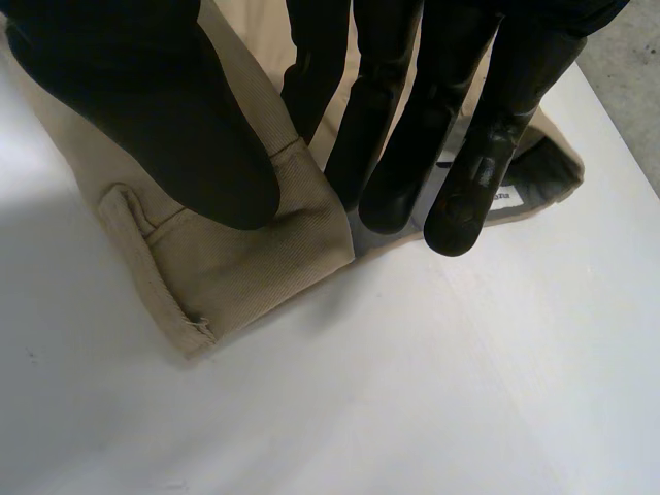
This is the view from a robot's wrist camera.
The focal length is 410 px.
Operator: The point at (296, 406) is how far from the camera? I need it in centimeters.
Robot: 15.2 cm
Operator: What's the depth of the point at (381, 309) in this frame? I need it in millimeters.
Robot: 194 mm
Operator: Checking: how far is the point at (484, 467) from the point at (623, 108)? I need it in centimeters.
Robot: 60.7 cm
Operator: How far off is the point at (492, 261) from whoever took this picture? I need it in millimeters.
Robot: 263 mm
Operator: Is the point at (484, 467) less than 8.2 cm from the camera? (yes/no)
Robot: No
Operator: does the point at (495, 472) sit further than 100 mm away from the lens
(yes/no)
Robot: Yes
